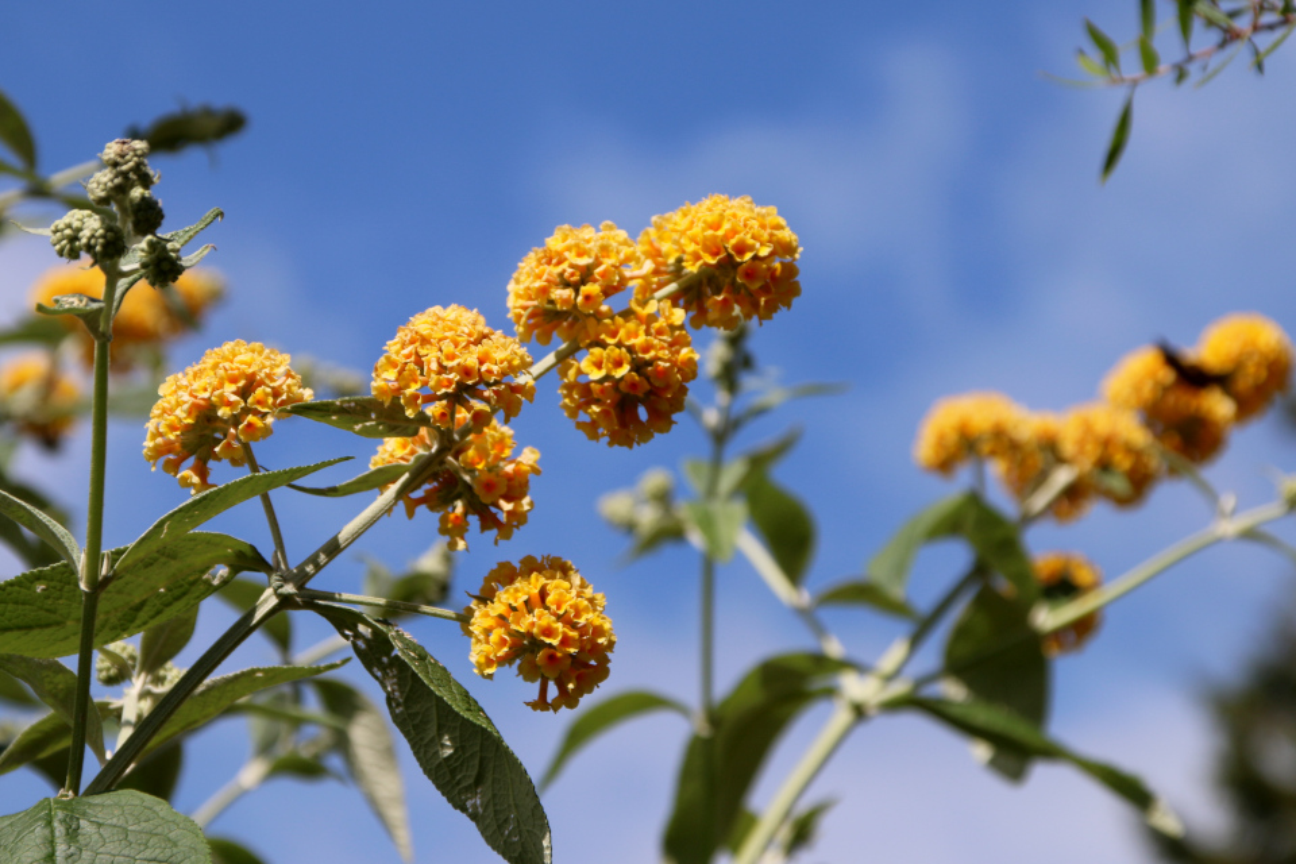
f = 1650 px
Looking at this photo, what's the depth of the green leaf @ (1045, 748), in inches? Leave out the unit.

15.3

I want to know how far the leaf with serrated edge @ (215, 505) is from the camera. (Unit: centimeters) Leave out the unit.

22.8

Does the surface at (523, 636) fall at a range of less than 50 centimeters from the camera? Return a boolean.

true

